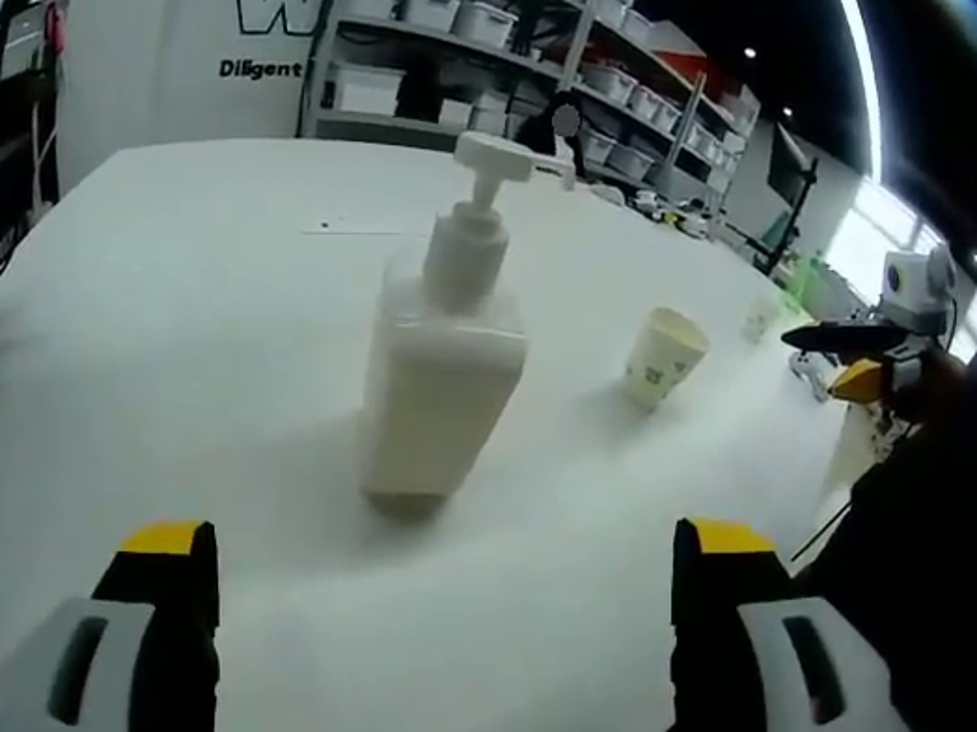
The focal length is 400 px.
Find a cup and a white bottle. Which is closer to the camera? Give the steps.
Cup: at (672, 345), depth ≈ 30.8 cm
White bottle: at (448, 336), depth ≈ 15.7 cm
Depths: 15.7 < 30.8
Closer to the camera: white bottle
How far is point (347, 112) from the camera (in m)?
2.025
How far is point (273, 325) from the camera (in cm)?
33.0
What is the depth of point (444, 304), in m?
0.161
